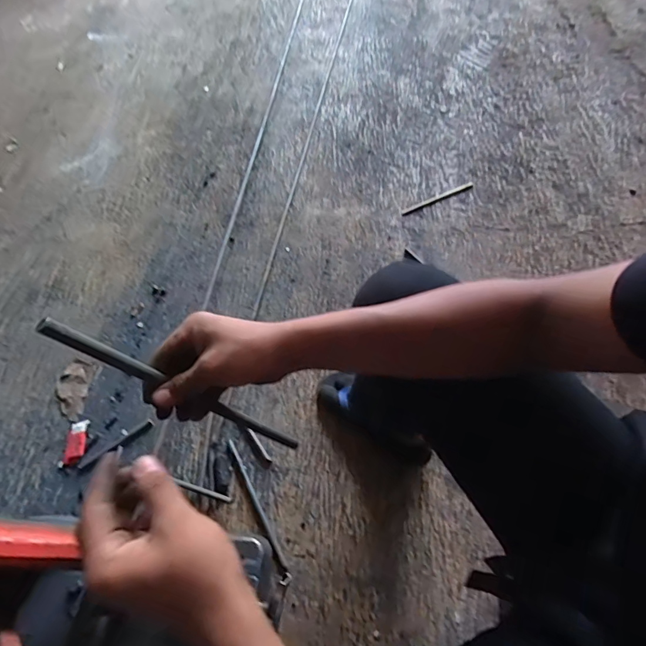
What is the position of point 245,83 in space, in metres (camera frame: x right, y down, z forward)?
(-0.282, -0.866, 1.475)

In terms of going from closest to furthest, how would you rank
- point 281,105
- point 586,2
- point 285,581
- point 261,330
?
point 261,330 < point 285,581 < point 281,105 < point 586,2

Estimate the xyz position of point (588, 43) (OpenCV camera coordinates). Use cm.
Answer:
(94.1, -98.9, 144.4)

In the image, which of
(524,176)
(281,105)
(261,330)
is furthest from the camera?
(281,105)

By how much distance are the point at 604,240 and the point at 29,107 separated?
191.8 cm

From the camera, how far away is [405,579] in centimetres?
70.4

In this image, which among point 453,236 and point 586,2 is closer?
point 453,236

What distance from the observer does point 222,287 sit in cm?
103.9

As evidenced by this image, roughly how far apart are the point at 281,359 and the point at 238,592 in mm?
166

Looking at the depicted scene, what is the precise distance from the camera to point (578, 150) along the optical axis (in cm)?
118.9

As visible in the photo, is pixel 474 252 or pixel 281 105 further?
pixel 281 105

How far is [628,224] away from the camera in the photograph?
1.05m

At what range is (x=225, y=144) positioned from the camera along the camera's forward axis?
131.2 cm

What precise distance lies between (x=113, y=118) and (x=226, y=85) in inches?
16.41

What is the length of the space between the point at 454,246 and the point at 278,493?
2.372ft

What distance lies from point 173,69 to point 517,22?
1347 millimetres

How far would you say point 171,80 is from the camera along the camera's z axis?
1534mm

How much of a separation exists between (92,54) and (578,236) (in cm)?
197.7

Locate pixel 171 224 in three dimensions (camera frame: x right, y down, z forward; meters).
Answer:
(-0.424, -0.276, 1.143)

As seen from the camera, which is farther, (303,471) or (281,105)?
(281,105)

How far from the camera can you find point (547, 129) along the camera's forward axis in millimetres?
1248

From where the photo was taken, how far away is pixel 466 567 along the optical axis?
2.311 ft

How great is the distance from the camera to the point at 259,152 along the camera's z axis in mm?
1260
